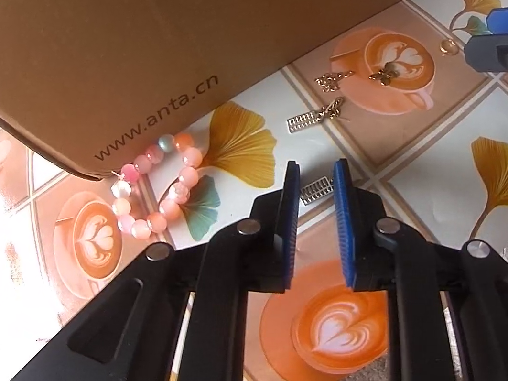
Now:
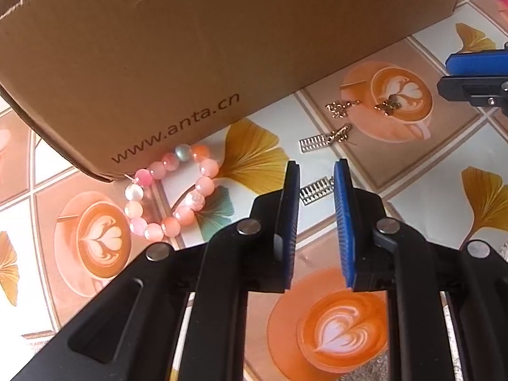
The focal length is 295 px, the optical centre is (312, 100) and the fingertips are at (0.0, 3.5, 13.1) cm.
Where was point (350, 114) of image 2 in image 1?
[342, 87]
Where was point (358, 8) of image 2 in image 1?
out of view
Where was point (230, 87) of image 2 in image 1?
[205, 69]
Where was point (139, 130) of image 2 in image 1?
[117, 124]
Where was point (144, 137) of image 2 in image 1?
[124, 131]
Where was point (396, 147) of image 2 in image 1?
[396, 119]
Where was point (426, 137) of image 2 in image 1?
[430, 107]
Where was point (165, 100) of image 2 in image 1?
[138, 90]
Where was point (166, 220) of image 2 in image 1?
[151, 215]
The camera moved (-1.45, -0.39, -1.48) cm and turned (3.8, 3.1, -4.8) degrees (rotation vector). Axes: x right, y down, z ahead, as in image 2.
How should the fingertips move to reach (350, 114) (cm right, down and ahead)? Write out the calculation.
In image 1: (342, 87)
Lens distortion: small
Corrected for the turn = (342, 87) rotated by (-3.8, -3.1, 4.8) degrees = (326, 108)
Parallax in x = 326 - 350 = -24 px
Pixels from centre = 326 - 312 = 14 px
Depth = (focal length × move right - pixels from centre × move ahead) / parallax = (295 × (-1.45) - 14 × (-1.48)) / (-24) = (-427.75 - (-20.72)) / (-24) = -407.03 / (-24) = 17.0 cm
Right of the camera = (x - centre x) × depth / focal length = (350 - 312) × 17.0 / 295 = 2.2 cm
Down from the camera = (y - centre y) × depth / focal length = (114 - 100) × 17.0 / 295 = 0.8 cm
From the fingertips = (right, down, depth) - fingertips = (2.2, 0.8, 17.0) - (0.0, 3.5, 13.1) = (2.2, -2.7, 3.9) cm
Between the fingers? no
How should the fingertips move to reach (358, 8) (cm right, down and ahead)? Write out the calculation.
In image 1: out of view, so can't triangulate
Depth ≈ 15.5 cm
Right of the camera ≈ 2.5 cm
Down from the camera ≈ -5.1 cm
From the fingertips = (right, down, depth) - fingertips = (2.5, -5.1, 15.5) - (0.0, 3.5, 13.1) = (2.5, -8.6, 2.4) cm
Between the fingers? no
